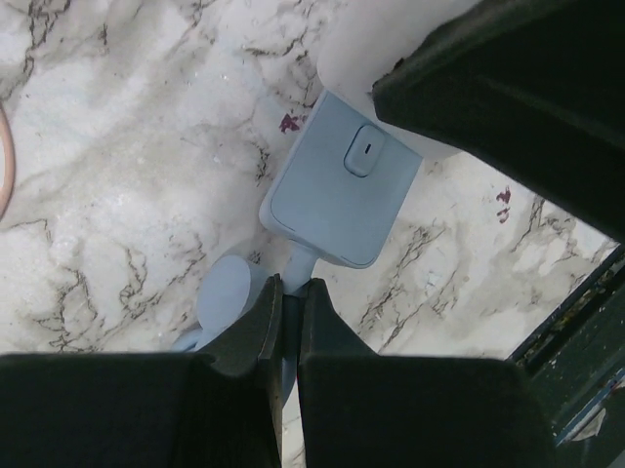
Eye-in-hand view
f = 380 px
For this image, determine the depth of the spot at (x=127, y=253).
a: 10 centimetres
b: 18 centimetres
b
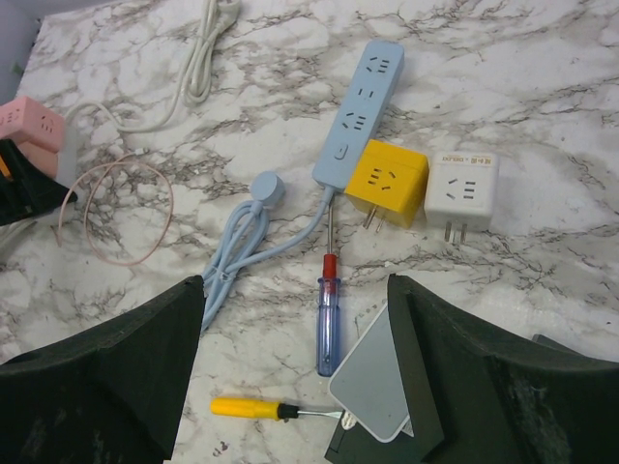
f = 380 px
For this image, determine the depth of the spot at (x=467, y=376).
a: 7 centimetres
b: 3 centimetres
a
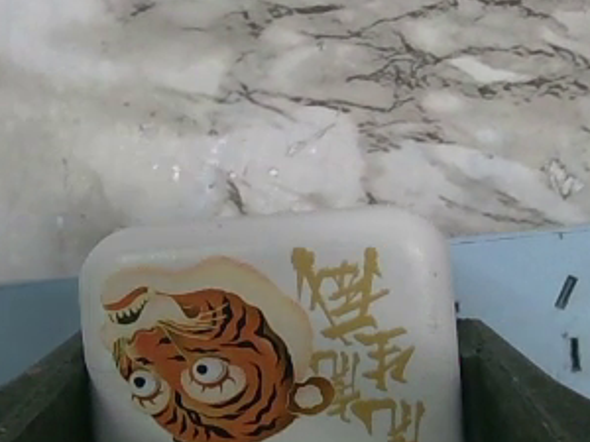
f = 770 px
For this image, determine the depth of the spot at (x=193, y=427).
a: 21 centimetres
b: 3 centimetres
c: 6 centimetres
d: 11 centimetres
d
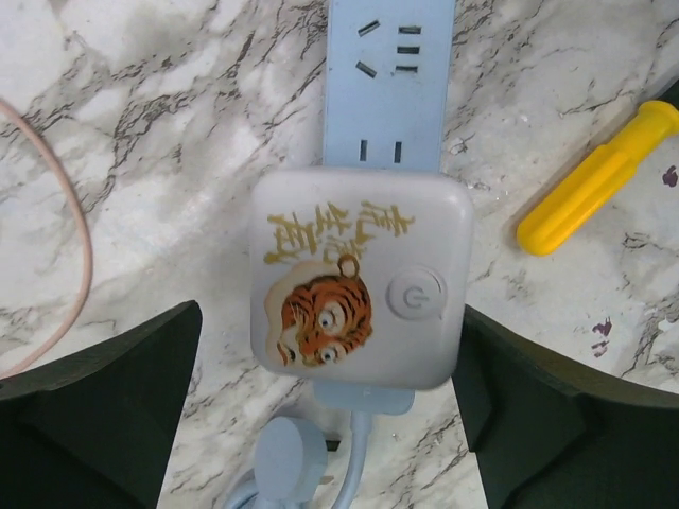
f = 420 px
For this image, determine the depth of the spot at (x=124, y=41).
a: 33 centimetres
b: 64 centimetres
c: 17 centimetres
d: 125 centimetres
c
